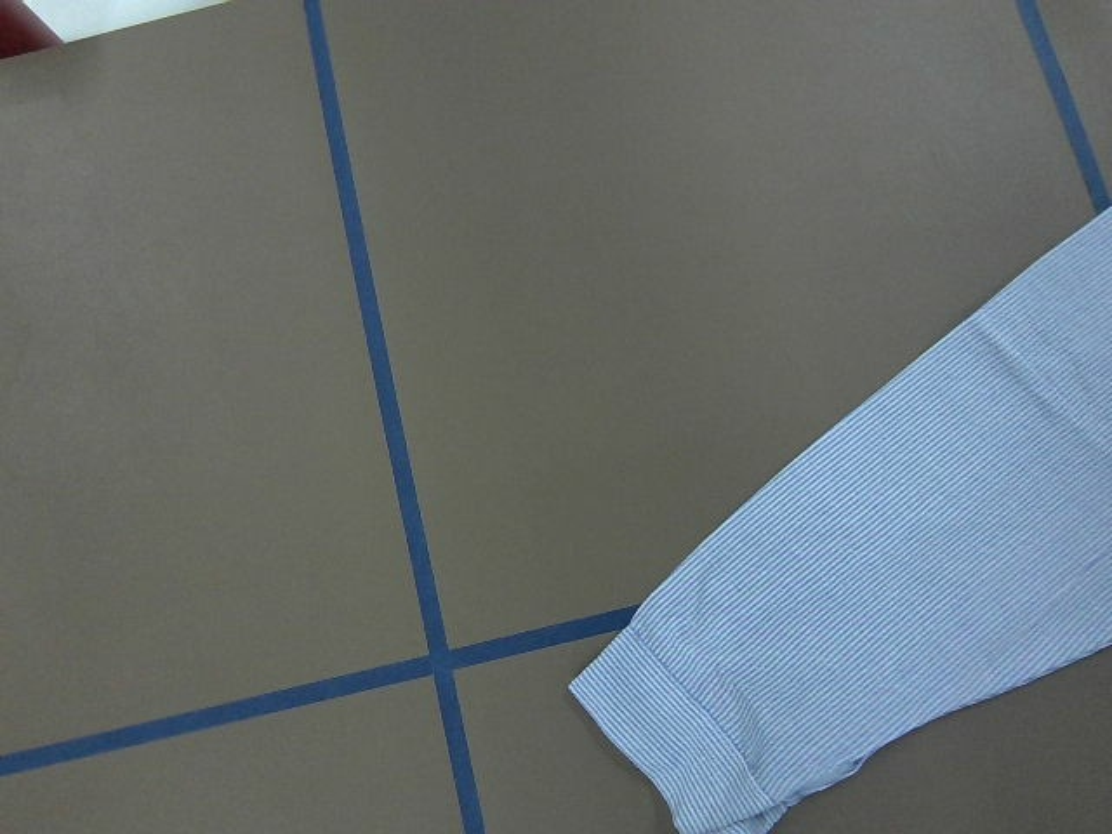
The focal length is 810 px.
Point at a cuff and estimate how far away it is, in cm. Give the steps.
Pixel: (666, 734)
Opposite edges: (644, 772), (710, 718)
Span in pixels = sqrt((710 - 644)^2 + (772 - 718)^2) = 85 px
Real span: about 4.2 cm
Distance from the camera = focal length * real span / span in pixels = 810 * 4.2 / 85 = 40.0 cm
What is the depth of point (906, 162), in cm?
44.6
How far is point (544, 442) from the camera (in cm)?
43.0
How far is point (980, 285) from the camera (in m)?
0.433
